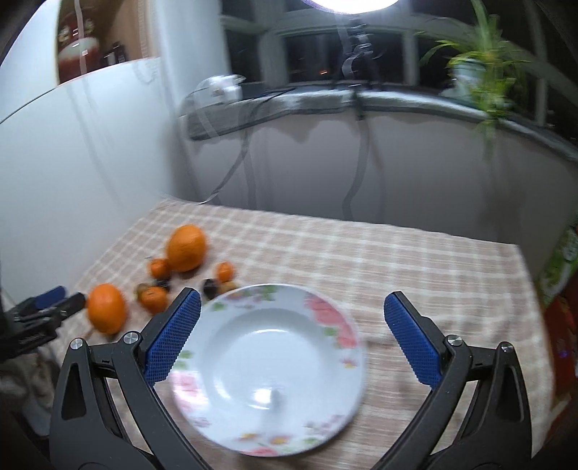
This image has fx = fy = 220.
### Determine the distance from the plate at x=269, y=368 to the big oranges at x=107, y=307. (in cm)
About 22.5 cm.

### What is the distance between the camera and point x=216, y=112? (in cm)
About 46.7 cm.

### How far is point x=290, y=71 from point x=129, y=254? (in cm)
About 118.9 cm.

